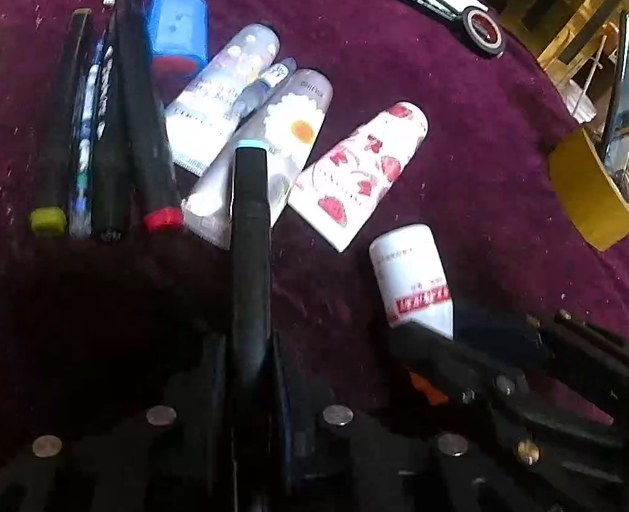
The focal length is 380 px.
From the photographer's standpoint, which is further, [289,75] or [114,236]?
[289,75]

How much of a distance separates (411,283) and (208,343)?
77 millimetres

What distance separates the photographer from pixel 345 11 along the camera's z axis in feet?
0.866

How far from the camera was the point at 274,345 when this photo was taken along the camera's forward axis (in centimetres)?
11.4

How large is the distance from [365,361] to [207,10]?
0.744 ft

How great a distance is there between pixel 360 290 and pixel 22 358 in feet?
0.434

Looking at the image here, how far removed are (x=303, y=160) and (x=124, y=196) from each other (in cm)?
7.9

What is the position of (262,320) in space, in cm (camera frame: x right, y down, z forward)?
(-1.6, 2.0, 11.7)

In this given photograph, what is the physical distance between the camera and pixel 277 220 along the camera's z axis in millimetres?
155

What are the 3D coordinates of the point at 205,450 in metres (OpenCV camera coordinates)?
(-0.021, 0.042, 0.070)

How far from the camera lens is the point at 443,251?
185mm

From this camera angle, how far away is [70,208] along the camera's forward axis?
0.384ft

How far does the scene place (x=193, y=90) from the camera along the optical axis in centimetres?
15.4

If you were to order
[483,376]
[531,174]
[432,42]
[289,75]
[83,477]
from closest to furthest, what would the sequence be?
1. [83,477]
2. [483,376]
3. [289,75]
4. [531,174]
5. [432,42]

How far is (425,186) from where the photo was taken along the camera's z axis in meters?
0.201

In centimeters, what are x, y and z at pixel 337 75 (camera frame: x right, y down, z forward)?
(1.7, -11.0, 21.5)

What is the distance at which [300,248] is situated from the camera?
15.4 centimetres

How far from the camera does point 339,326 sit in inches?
5.77

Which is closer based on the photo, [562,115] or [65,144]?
[65,144]

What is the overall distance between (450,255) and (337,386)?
3.65 inches

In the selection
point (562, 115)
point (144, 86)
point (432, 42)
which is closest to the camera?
point (144, 86)

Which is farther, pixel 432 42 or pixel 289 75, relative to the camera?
pixel 432 42

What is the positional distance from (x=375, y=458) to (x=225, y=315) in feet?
0.259
